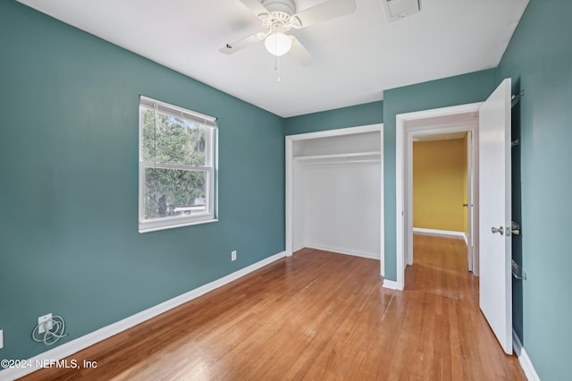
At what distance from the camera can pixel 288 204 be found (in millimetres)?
4512

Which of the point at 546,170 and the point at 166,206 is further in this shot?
the point at 166,206

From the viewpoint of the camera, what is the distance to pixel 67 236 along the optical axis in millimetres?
1898

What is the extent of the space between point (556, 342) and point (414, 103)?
8.38 ft

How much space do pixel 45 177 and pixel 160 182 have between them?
35.8 inches

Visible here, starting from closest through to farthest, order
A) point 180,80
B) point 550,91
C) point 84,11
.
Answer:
point 550,91, point 84,11, point 180,80

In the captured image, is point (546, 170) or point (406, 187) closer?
point (546, 170)

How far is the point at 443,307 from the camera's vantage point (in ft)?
8.66

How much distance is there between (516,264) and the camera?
1979 millimetres

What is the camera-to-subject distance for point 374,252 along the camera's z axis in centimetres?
436

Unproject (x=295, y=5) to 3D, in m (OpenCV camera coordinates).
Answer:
(0.06, -1.26, 1.67)

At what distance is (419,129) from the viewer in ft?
12.4

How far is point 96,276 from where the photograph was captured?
2062mm

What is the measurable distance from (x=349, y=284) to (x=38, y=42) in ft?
12.5

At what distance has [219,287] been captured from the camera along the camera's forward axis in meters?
3.17

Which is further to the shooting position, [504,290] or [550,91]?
[504,290]

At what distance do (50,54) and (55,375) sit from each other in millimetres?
2320

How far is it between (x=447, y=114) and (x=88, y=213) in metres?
3.79

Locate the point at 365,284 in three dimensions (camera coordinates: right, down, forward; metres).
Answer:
(1.05, 1.26, 3.24)

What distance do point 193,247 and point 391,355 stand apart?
2.23 m

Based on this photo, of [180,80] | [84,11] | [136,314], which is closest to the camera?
[84,11]

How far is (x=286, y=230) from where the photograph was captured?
4523 millimetres

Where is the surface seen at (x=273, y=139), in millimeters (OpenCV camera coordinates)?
(-225, -878, 4238)
